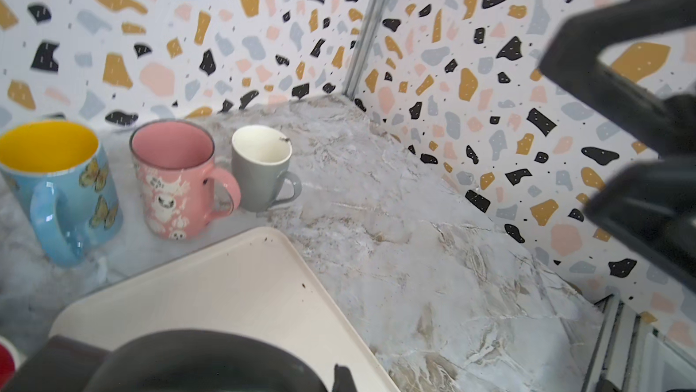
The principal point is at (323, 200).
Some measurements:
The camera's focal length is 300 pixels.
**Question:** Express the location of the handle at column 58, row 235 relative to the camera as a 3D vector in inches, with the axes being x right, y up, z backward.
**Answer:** (-9.4, -0.6, -10.7)

